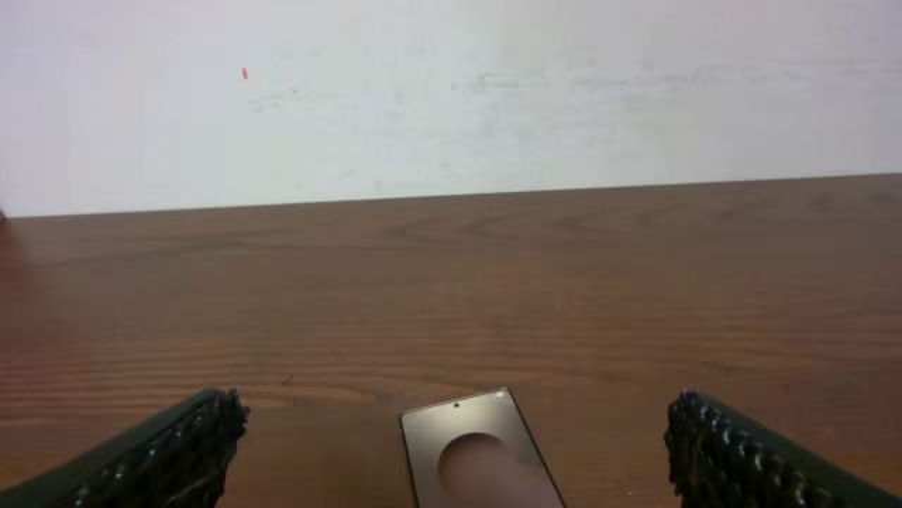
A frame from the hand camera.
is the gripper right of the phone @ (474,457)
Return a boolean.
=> False
